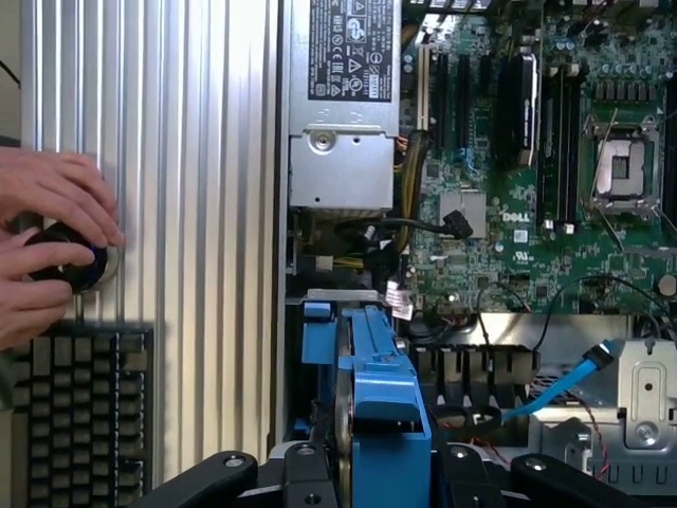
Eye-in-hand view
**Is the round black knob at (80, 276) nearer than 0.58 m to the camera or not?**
Yes.

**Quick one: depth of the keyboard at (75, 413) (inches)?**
15 in.

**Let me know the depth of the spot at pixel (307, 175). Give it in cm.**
25 cm.

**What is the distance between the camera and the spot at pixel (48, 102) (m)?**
0.41 m.

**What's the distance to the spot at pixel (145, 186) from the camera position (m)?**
0.42 m.

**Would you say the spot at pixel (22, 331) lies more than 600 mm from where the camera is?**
No.

